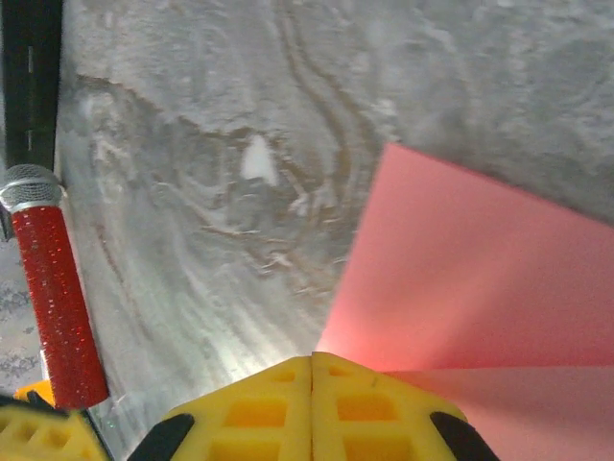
[request] Between the paper plane near (480,279) and the point at (258,133), which is nearer the lens? Use a full sentence.
[reply] In the comparison between the point at (258,133) and the paper plane near (480,279), the closer to the camera is the paper plane near (480,279).
[request] At what distance from the camera does the point at (551,323) appear? Use a full sentence.
[reply] The z-distance from the camera to the point at (551,323) is 0.076 meters.
[request] What's the distance from my viewpoint to the point at (426,252)? Use a full sentence.
[reply] The camera is separated from the point at (426,252) by 0.094 meters.
[request] Check: the point at (190,27) nearer than 0.27 meters to camera?
[reply] Yep
[request] Measure the straight-line distance from the point at (190,27) to the paper plane near (480,279). Use a full sentence.
[reply] In the real scene, the point at (190,27) and the paper plane near (480,279) are separated by 0.158 meters, point to point.
[request] Find out if the point at (28,368) is farther than 1 meter from the camera
[reply] Nope
